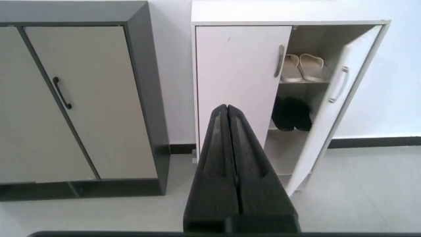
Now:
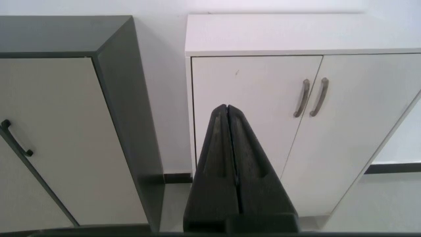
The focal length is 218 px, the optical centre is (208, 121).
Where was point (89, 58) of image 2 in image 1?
[121, 27]
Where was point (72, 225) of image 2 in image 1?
[94, 178]
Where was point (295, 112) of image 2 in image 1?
[274, 72]
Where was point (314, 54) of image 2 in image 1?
[286, 25]
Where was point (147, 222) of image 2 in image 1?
[156, 177]
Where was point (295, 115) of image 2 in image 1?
[274, 75]
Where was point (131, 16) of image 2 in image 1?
[146, 1]
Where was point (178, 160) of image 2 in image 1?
[182, 131]
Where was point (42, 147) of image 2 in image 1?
[79, 103]
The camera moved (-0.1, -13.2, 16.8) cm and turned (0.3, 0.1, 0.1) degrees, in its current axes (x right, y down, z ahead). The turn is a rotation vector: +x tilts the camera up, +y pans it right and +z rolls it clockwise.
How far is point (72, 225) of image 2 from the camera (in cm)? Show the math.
In image 1: (94, 178)
Lens distortion: small
Without the rotation = (94, 178) rotated by (-0.3, -0.1, -0.1) degrees = (93, 179)
Disparity in y = 179 - 225 = -46 px
Pixels from centre = 179 - 121 = 58 px
Depth = (focal length * move down - pixels from centre * move ahead) / disparity = (218 * (-13.2) - 58 * 16.8) / (-46) = (-2877.6 - 974.4) / (-46) = -3852 / (-46) = 83.7 cm
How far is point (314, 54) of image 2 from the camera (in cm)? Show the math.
In image 1: (286, 25)
Lens distortion: small
Without the rotation = (286, 25) rotated by (-0.3, -0.1, -0.1) degrees = (285, 26)
Disparity in x = 285 - 314 = -29 px
Pixels from centre = 285 - 208 = 77 px
Depth = (focal length * move right - pixels from centre * move ahead) / disparity = (218 * (-0.1) - 77 * 16.8) / (-29) = (-21.8 - 1293.6) / (-29) = -1315.4 / (-29) = 45.4 cm
